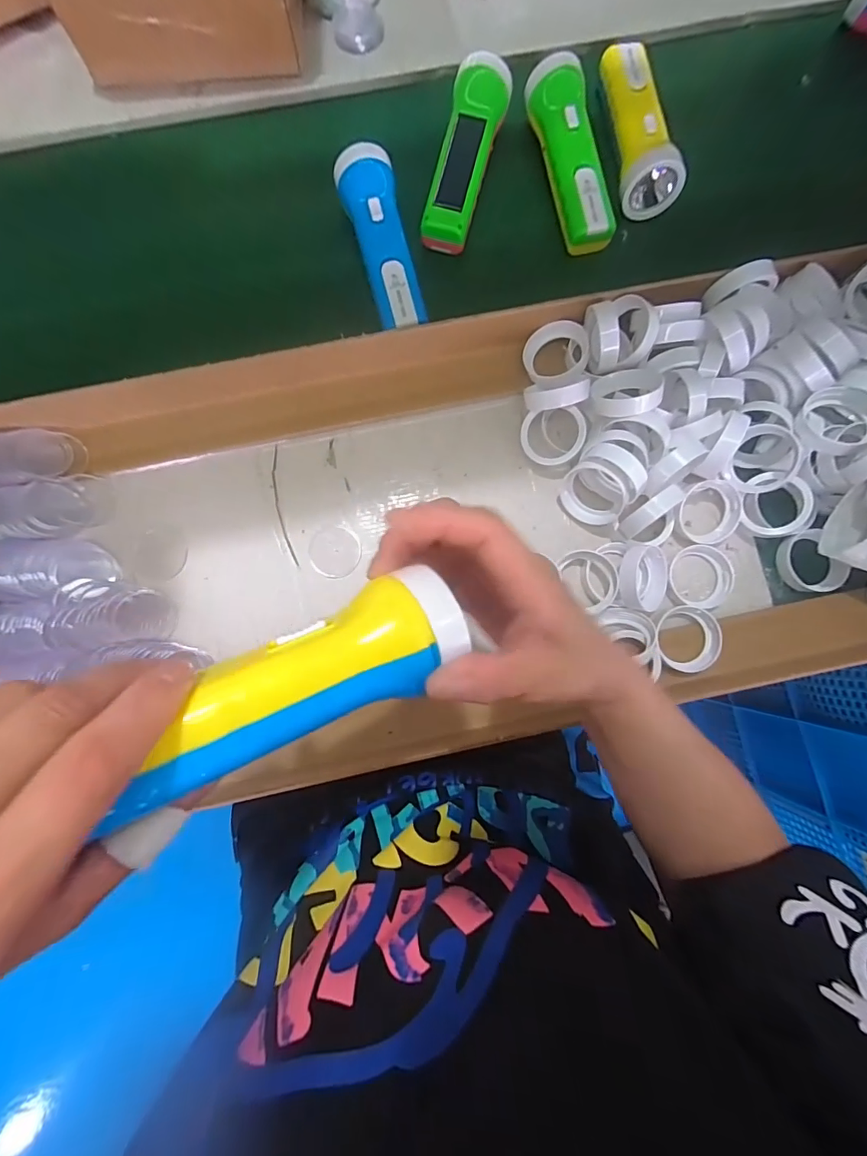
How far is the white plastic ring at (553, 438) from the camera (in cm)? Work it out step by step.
Edges: (519, 436), (586, 436)
True size ≈ 5.7 cm
Size in the image = 586 - 519 = 67 px
Focal length ≈ 460 px
Distance from the camera = focal length · true size / size in the image = 460 · 5.7 / 67 = 39.1 cm
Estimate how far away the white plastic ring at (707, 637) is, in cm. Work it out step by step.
Edges: (689, 605), (689, 674)
True size ≈ 5.6 cm
Size in the image = 674 - 605 = 69 px
Distance from the camera = focal length · true size / size in the image = 460 · 5.6 / 69 = 37.3 cm
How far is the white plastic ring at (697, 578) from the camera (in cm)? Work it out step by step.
Edges: (668, 578), (734, 578)
True size ≈ 5.7 cm
Size in the image = 734 - 668 = 66 px
Distance from the camera = focal length · true size / size in the image = 460 · 5.7 / 66 = 39.7 cm
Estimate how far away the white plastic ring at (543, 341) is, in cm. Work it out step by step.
Edges: (521, 354), (588, 354)
True size ≈ 5.9 cm
Size in the image = 588 - 521 = 67 px
Distance from the camera = focal length · true size / size in the image = 460 · 5.9 / 67 = 40.5 cm
